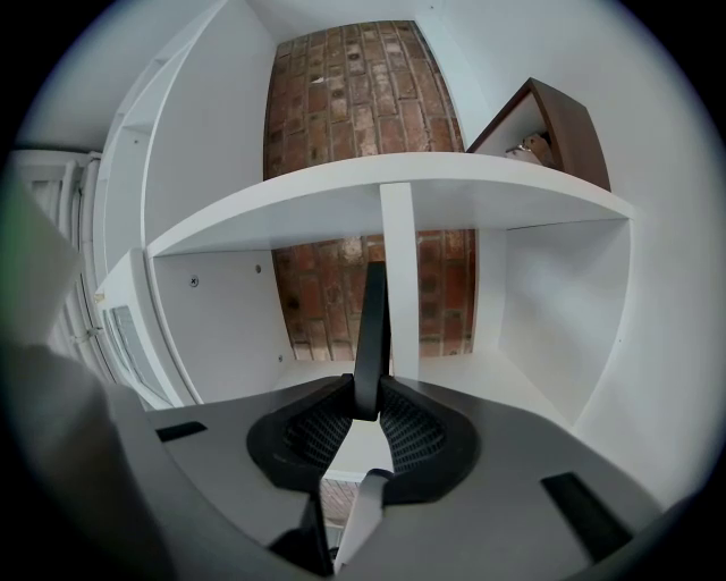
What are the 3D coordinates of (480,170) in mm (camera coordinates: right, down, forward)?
(57, -59, 66)

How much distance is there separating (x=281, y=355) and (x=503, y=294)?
1.568ft

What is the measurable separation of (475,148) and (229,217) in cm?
34.6

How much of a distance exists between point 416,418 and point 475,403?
0.027 m

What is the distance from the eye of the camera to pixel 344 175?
7.4 centimetres

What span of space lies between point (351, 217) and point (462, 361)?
0.341 meters

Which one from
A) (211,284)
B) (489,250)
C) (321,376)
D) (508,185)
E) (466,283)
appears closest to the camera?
(508,185)

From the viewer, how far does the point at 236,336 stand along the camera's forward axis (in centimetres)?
22.3

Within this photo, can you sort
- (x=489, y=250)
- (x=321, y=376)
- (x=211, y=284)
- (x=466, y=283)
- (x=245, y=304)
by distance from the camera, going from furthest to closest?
(x=466, y=283) > (x=321, y=376) > (x=489, y=250) > (x=245, y=304) > (x=211, y=284)

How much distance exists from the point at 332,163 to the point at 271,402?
4.42 inches

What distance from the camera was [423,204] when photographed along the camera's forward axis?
11.7 centimetres

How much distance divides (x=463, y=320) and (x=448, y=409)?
0.408m

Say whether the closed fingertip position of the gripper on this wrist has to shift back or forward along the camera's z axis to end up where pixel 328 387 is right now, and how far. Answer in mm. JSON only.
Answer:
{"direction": "back", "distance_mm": 23}

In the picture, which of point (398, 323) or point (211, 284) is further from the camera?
point (211, 284)

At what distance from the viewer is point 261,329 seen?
0.923ft

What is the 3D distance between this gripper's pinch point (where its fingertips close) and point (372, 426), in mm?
169

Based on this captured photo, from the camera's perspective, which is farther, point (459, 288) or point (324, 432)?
point (459, 288)

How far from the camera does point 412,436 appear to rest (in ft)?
0.213

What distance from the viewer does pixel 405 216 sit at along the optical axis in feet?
0.255

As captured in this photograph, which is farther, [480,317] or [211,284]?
[480,317]

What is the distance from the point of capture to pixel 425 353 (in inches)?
17.09

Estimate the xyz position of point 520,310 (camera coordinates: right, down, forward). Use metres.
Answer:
(0.284, 0.039, 0.252)

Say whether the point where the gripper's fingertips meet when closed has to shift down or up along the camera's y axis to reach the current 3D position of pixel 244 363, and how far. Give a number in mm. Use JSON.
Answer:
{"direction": "down", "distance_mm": 67}

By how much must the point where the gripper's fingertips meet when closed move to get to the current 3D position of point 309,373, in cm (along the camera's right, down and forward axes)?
(-11.1, 12.4, 22.0)

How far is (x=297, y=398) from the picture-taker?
65 mm

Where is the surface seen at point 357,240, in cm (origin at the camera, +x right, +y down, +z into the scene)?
(-1.8, -11.3, 38.5)

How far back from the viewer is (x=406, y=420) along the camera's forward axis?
7.1cm
